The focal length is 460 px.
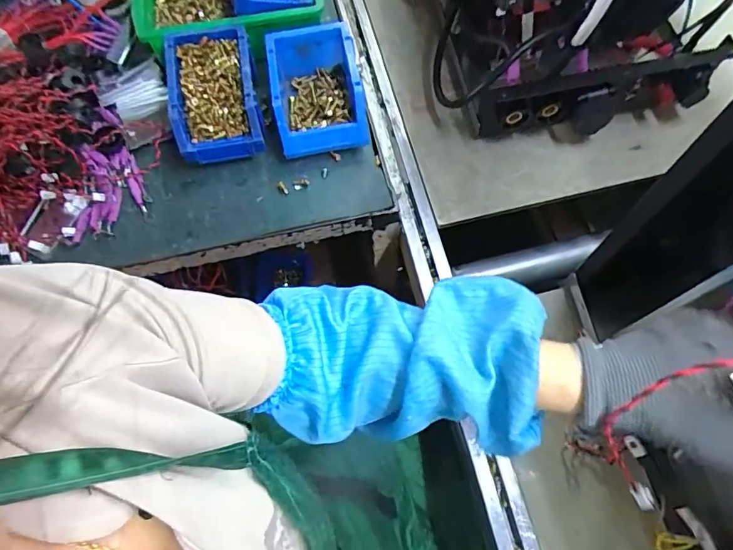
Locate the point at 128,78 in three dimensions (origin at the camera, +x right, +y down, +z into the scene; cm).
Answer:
(-32.4, -26.7, 62.6)

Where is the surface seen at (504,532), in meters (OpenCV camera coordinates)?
(0.137, 0.256, 0.457)

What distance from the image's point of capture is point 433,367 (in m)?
0.31

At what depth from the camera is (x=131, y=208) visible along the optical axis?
0.57 meters

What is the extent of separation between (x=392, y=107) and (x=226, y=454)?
53.0 cm

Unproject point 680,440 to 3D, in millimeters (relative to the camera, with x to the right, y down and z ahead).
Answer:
(181, 95, 265)

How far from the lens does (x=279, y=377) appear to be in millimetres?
302

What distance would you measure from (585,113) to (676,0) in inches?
7.29

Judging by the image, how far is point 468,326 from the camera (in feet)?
1.08

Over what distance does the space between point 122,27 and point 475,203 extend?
0.55m

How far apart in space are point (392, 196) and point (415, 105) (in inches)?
6.23

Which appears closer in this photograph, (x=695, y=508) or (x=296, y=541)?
(x=296, y=541)

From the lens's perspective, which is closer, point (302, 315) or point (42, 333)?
point (42, 333)

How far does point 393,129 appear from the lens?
0.64 metres

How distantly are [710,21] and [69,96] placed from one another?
780 mm

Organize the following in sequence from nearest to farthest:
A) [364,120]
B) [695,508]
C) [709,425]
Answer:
1. [709,425]
2. [695,508]
3. [364,120]

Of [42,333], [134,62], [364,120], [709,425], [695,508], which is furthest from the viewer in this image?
[134,62]

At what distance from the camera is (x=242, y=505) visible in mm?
251

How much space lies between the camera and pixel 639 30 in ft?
2.01

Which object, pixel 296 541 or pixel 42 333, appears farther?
pixel 296 541

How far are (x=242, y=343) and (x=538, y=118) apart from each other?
49.1 centimetres

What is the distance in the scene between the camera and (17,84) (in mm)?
592

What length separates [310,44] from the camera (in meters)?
0.61
